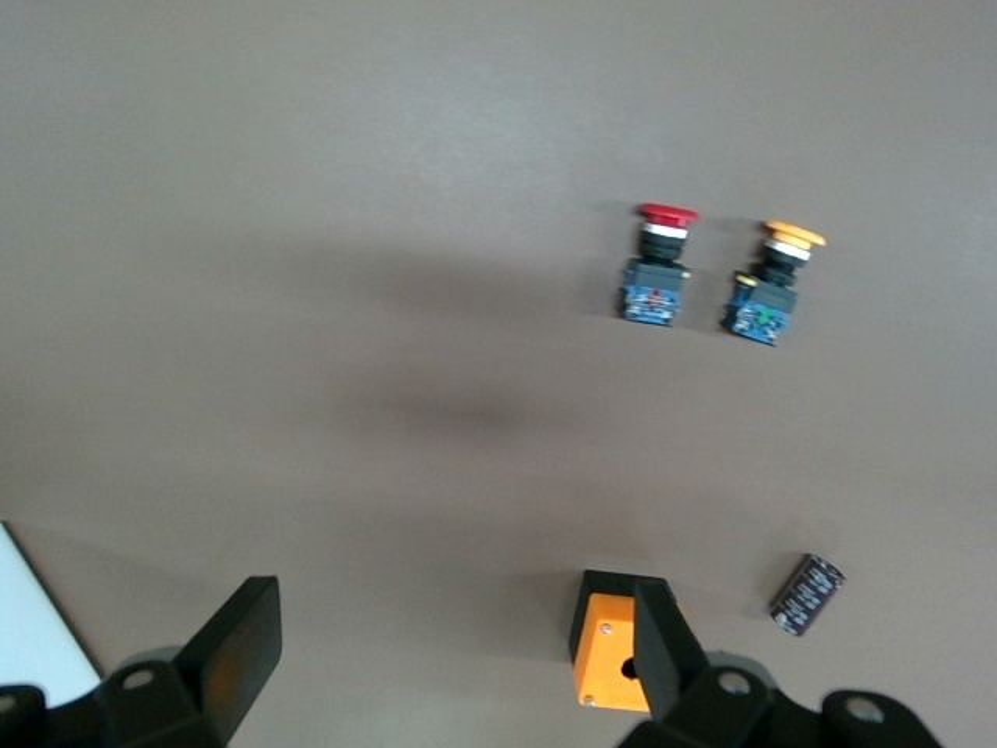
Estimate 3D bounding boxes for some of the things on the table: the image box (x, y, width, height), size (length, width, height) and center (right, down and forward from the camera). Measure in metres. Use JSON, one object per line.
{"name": "black cylindrical capacitor", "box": [770, 555, 76, 81], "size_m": [0.064, 0.024, 0.028], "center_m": [0.250, 0.179, 0.489]}

